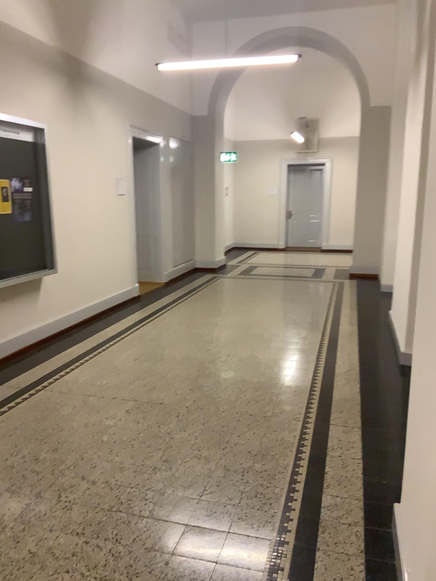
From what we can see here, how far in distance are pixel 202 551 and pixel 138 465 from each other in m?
0.77

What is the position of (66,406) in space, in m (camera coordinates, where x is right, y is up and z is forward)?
(-1.09, -0.88, 3.48)

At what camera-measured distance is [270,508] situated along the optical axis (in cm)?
235

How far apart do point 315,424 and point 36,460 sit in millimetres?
1750

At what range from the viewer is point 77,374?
407cm

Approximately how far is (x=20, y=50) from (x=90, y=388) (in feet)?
10.2

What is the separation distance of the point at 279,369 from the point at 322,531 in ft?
6.60

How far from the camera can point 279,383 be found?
389cm

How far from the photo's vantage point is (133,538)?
215 cm

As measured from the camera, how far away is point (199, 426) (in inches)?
125

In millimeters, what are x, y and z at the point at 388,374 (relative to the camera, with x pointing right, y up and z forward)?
(1424, -752, 4020)

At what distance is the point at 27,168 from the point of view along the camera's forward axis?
448 centimetres

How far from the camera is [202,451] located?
2.87 m

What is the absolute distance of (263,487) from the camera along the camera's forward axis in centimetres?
251

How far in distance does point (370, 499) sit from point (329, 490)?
0.20 metres

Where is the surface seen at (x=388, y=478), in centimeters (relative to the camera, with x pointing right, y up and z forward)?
(89, -102, 252)

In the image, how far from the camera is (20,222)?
4.45 metres

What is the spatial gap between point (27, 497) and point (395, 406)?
2448mm
